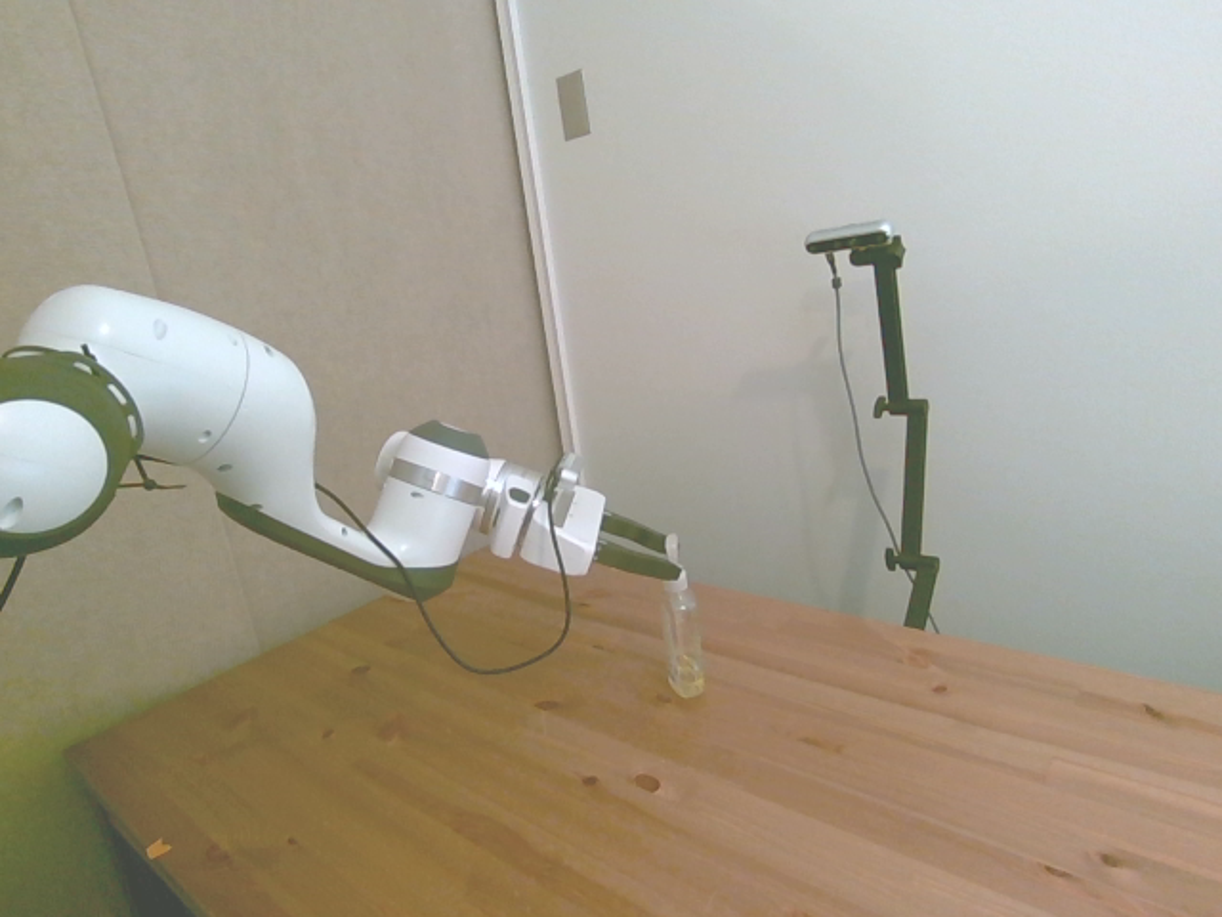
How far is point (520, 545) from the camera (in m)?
0.791
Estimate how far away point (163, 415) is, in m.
0.510
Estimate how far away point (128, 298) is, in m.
0.506
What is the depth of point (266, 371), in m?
0.560
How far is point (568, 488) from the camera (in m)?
0.935
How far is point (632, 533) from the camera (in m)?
0.905
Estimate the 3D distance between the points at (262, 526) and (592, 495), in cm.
42.0
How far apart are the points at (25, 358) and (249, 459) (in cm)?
16.8
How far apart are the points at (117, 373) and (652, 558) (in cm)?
52.4
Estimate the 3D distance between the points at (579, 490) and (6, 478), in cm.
61.9
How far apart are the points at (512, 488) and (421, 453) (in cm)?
11.8
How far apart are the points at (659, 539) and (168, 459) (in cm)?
52.8
